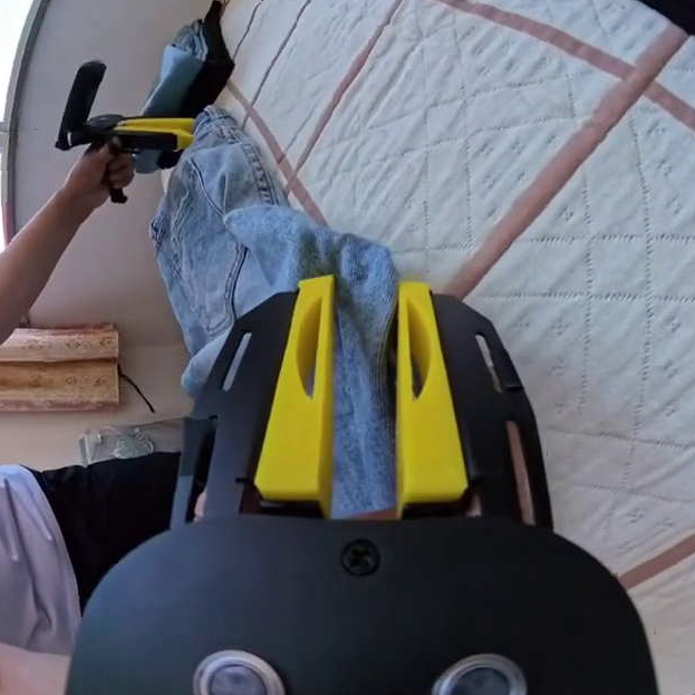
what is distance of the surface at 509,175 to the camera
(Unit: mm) I'd estimate 130 mm.
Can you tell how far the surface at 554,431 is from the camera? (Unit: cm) Approximately 12.9 cm.
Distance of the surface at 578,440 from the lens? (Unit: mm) Roughly 121 mm.
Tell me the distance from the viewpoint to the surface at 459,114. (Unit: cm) Around 14.2 cm.
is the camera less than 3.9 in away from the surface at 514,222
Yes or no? no
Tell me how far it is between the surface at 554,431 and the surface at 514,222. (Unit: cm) Somewhere around 10.5 cm.
